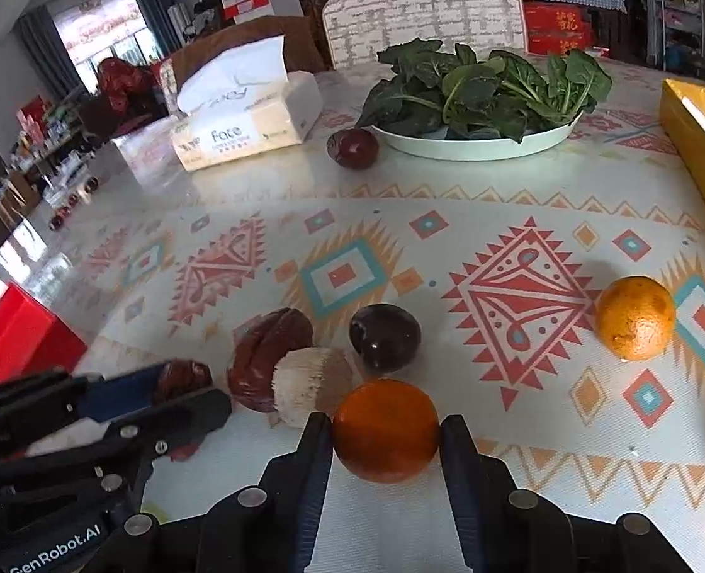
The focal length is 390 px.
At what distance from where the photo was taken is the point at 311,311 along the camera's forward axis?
0.630 feet

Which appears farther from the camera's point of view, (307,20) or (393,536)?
(307,20)

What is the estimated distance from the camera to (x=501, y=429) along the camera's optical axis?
0.125 metres

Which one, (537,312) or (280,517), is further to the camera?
(537,312)

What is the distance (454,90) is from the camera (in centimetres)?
23.3

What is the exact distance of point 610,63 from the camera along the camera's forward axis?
1.217ft

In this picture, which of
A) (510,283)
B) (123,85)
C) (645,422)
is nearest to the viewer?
(645,422)

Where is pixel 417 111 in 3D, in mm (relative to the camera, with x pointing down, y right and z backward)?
(-130, 45, -261)

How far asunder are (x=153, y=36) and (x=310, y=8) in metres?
3.541

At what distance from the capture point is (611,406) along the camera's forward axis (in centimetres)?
11.5

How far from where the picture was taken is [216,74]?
1.100ft

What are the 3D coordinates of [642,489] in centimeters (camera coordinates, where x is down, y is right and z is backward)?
(6.7, 9.9, -9.0)

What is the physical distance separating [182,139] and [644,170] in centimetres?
40.9

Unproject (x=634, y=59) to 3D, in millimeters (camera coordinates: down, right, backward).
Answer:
(-2139, 2432, -2322)

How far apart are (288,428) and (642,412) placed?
0.465ft

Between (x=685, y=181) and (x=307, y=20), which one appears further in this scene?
(x=307, y=20)

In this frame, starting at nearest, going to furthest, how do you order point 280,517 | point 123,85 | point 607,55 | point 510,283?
point 280,517
point 510,283
point 607,55
point 123,85

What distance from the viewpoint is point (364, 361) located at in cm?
14.8

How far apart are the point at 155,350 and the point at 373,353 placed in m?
0.141

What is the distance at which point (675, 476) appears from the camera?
0.287 feet

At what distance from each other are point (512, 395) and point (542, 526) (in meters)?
0.077

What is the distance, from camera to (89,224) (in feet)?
1.391

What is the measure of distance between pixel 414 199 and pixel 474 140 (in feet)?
0.189
